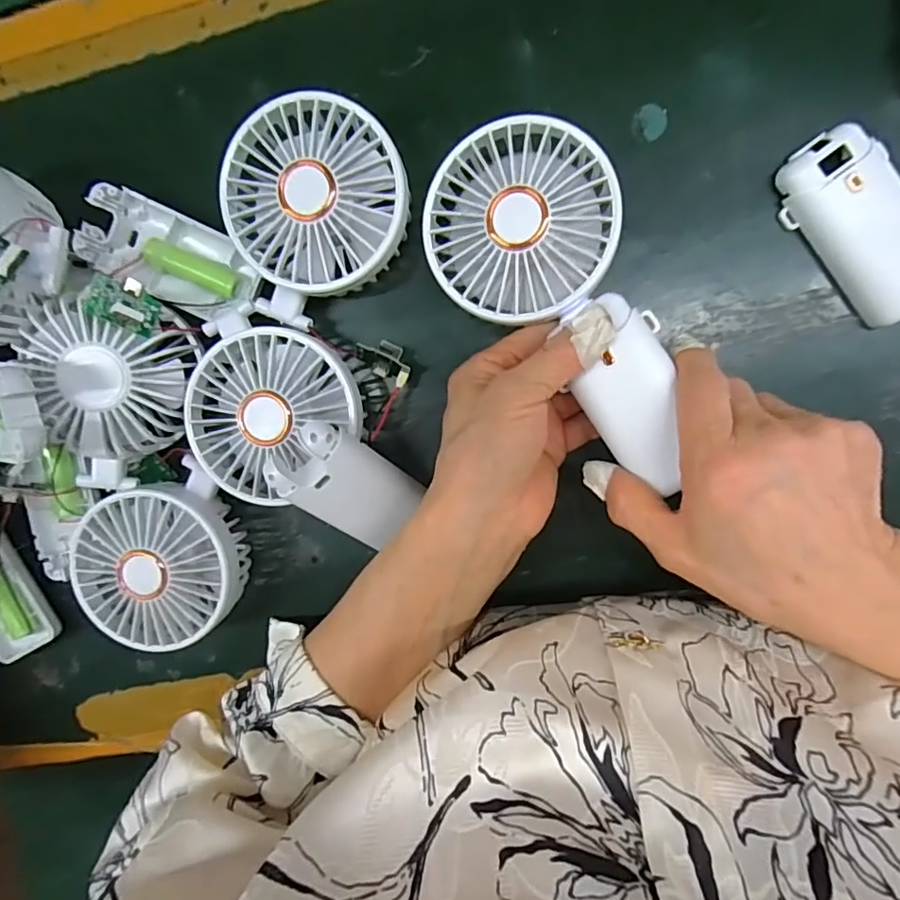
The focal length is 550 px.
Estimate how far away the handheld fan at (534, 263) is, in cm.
25.5
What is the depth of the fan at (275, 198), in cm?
27.7
